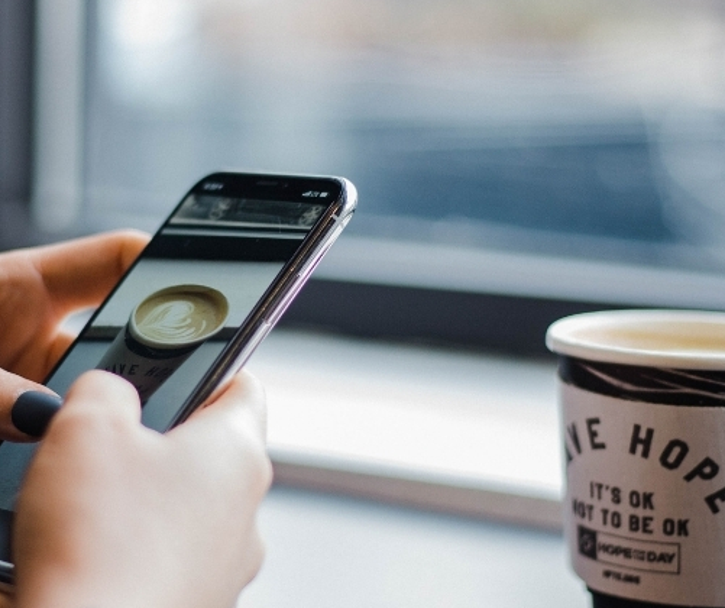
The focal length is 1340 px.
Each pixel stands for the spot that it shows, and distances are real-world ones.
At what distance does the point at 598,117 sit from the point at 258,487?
0.72 meters

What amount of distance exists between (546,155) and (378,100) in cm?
20

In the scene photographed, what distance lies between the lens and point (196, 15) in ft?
3.78

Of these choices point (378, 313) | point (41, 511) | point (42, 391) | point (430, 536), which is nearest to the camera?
point (41, 511)

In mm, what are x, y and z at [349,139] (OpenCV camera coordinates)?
(-12, -150, 1224)

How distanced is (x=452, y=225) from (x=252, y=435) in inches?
22.6

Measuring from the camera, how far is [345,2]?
1.17 m

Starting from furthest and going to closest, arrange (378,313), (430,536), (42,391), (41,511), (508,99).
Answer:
(508,99) → (378,313) → (430,536) → (42,391) → (41,511)

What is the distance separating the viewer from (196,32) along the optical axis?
45.7 inches

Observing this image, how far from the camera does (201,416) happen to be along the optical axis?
47 cm

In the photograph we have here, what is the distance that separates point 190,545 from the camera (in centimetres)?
42

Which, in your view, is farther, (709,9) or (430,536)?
(709,9)

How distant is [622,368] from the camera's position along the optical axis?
54 cm

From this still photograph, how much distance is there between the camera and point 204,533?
0.42 meters

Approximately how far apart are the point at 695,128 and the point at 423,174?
212mm

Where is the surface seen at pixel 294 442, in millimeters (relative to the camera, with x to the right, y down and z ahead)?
(-40, 81, 787)

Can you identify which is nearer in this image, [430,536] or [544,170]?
[430,536]

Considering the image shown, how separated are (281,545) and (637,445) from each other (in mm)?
211

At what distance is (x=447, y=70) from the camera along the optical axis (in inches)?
46.1

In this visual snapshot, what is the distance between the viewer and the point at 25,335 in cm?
66

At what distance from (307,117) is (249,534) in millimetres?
818

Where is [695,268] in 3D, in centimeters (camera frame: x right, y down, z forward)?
(23, -2, 93)

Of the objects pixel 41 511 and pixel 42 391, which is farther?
pixel 42 391
